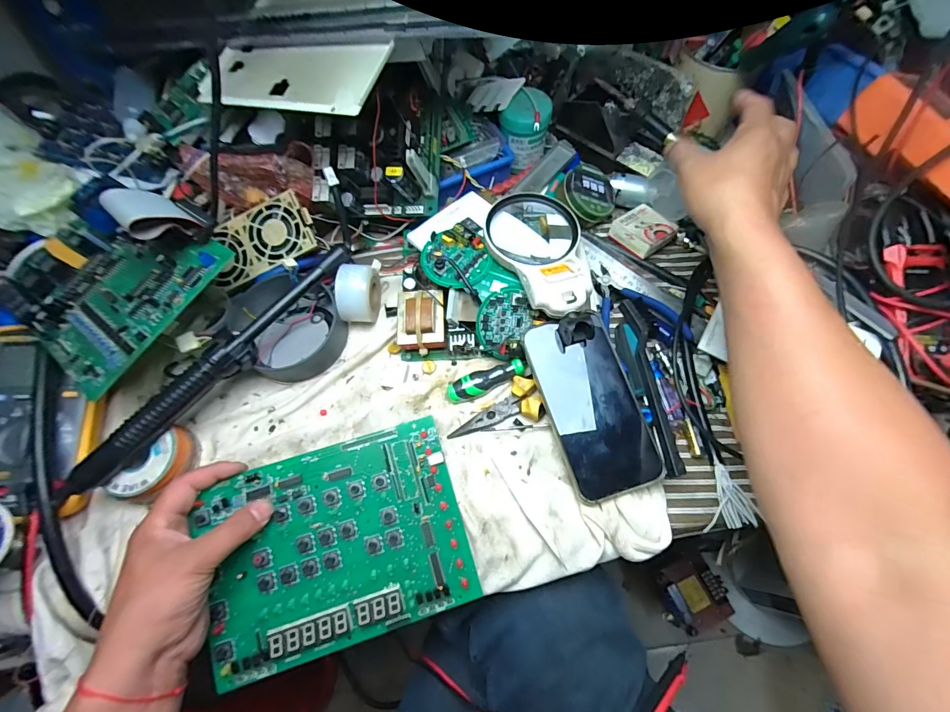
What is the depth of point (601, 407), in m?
0.358
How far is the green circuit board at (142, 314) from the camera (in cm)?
36.0
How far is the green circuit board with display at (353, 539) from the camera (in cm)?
34.0
